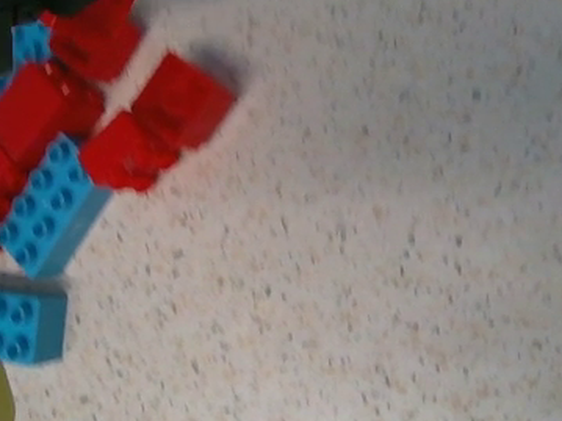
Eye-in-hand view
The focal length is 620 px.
The real-world width of the red lego located at (47, 100) is close to 1.5 inches.
The camera's distance to the red lego located at (47, 100) comes out to 11.1 inches.
A string stretched from the blue brick located at (16, 327) to the red lego located at (47, 100) would measure 4.2 inches.
